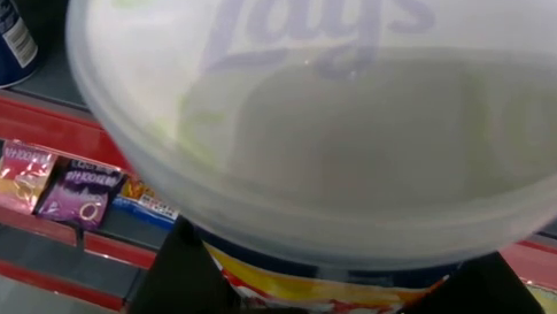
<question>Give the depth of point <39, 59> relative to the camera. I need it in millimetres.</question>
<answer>It's roughly 329mm from the lens.</answer>
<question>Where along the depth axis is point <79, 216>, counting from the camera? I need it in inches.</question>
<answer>Approximately 27in.</answer>
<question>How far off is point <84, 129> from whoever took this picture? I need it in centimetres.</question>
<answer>It's 30cm away.</answer>
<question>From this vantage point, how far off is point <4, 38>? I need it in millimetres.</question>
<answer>Roughly 282mm.</answer>
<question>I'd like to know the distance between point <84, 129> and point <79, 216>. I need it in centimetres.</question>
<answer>Just about 44cm.</answer>
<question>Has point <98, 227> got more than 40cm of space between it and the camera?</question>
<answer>yes</answer>
